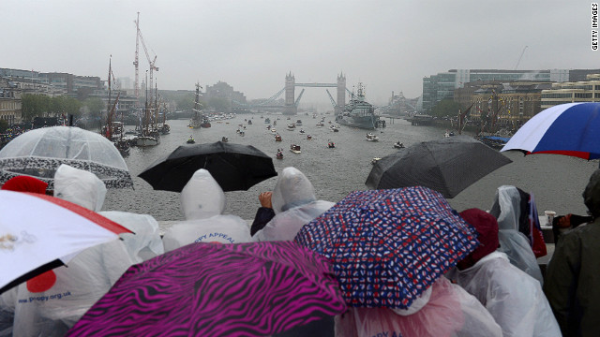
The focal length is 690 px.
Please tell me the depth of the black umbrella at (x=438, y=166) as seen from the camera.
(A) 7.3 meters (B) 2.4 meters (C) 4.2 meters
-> C
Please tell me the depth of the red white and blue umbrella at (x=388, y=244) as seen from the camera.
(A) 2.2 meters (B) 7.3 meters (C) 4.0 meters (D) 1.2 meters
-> C
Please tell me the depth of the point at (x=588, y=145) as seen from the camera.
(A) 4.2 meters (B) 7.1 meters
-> A
